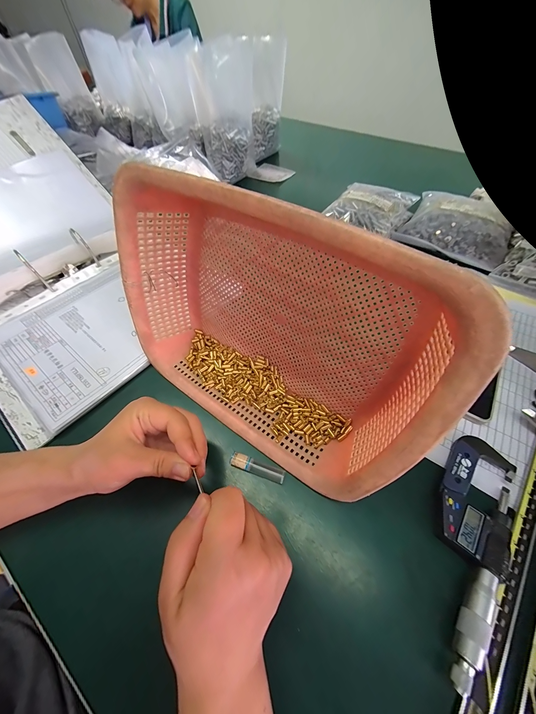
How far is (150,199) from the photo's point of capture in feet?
0.659

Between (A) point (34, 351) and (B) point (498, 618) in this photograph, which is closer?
(B) point (498, 618)

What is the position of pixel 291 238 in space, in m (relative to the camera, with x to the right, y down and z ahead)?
(0.020, -0.100, 0.202)

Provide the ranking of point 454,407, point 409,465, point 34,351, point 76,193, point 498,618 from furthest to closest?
point 76,193 > point 34,351 > point 498,618 > point 409,465 > point 454,407

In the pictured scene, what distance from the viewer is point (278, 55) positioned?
571mm

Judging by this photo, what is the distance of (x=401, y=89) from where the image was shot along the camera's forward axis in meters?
1.509

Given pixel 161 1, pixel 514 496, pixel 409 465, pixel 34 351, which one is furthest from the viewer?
pixel 161 1

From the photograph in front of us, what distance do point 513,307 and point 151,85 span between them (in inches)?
34.47

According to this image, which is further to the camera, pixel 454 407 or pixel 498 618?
pixel 498 618

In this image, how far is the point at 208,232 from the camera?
0.810 feet

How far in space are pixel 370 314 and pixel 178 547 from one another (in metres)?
0.200

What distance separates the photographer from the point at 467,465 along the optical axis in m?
0.233

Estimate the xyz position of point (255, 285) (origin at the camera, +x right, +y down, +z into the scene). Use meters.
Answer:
(-0.013, -0.074, 0.248)

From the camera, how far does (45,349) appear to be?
0.325m

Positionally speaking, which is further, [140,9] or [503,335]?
[140,9]

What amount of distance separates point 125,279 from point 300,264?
0.175 meters

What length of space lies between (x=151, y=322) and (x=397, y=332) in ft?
0.840

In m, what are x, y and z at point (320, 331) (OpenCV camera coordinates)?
(0.049, -0.023, 0.225)

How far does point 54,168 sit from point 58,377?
471mm

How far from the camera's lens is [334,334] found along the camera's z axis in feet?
0.705

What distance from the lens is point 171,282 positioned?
0.277 m

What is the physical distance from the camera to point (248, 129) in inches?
22.50

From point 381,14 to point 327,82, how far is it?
0.345 meters
